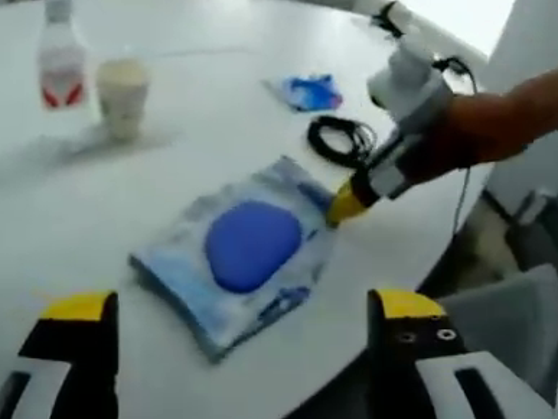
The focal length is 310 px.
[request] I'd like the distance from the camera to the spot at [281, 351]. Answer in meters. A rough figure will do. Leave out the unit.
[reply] 0.24
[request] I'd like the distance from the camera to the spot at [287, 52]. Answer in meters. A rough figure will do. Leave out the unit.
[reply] 0.68
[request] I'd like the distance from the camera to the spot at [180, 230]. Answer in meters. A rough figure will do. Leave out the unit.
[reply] 0.27
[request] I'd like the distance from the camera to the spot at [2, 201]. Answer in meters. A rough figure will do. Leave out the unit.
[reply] 0.21
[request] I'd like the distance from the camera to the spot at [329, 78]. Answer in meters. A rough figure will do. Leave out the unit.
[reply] 0.56
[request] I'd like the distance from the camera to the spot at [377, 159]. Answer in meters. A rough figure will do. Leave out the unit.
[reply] 0.30
